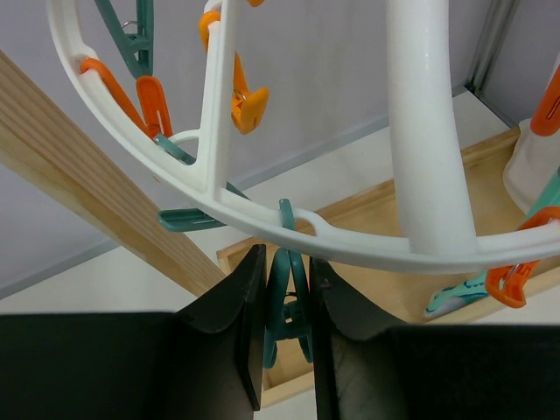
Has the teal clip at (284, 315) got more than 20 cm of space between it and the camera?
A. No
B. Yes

A. No

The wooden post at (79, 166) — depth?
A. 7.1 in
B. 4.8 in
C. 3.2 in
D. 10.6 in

A. 7.1 in

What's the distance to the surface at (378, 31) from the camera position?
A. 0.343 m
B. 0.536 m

B. 0.536 m

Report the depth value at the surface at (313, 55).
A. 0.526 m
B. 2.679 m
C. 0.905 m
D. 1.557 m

A. 0.526 m

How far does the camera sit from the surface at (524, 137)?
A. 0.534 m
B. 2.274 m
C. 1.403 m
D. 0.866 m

A. 0.534 m

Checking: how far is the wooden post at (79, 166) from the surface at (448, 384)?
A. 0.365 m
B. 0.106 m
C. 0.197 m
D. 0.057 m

C. 0.197 m

